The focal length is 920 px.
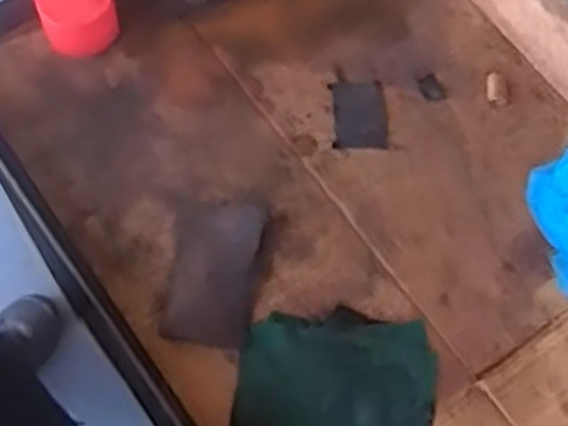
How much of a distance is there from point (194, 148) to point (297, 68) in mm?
118

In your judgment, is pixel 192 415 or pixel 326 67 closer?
pixel 192 415

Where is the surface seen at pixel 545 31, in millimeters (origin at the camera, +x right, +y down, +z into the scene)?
(223, -156, 794)

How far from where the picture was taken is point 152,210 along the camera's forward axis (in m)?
0.755

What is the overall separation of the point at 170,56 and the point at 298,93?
0.121 meters

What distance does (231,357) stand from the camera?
707 millimetres

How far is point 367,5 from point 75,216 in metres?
0.328

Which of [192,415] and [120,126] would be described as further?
[120,126]

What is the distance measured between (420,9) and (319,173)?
0.643 feet

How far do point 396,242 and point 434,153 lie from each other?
0.282ft

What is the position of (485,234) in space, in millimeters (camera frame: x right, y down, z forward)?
(163, 17, 762)

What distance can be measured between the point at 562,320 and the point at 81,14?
1.519 ft

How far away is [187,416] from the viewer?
68.7 cm

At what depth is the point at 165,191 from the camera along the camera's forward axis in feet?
2.504

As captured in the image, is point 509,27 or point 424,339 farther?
point 509,27

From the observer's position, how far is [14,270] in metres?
1.609

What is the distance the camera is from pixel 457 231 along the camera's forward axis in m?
0.759

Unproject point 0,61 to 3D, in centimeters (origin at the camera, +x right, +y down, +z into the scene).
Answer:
(-24.8, -13.3, 79.3)

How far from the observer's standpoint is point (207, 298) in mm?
714

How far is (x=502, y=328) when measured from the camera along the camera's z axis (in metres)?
0.733

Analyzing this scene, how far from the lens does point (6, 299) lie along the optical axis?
5.142 feet
